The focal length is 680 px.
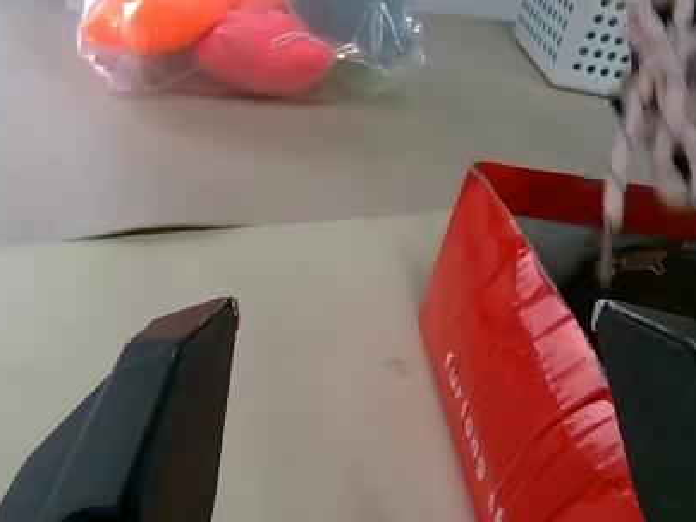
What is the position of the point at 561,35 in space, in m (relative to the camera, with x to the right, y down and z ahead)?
(0.190, -0.202, 0.606)

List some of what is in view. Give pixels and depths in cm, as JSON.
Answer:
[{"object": "red box wall", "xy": [537, 443], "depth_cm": 19.4}]

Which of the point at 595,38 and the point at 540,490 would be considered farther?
the point at 595,38

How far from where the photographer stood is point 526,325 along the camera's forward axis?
209 millimetres

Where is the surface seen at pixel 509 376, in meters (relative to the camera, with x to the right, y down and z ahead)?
(0.051, 0.037, 0.214)

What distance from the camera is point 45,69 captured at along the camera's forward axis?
452 mm

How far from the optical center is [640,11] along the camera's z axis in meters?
0.19

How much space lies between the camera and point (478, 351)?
23.9 cm

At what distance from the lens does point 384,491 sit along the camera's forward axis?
22.8 cm

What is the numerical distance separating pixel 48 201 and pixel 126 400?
0.29 metres

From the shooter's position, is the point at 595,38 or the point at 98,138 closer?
the point at 98,138

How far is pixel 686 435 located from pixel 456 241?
7.79 inches

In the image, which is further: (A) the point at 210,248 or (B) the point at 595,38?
(B) the point at 595,38

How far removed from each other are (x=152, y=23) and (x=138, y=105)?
51 mm

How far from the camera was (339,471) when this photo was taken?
0.23 m

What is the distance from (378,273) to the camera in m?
0.34

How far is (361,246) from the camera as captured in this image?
35.4cm

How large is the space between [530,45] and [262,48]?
34.6cm
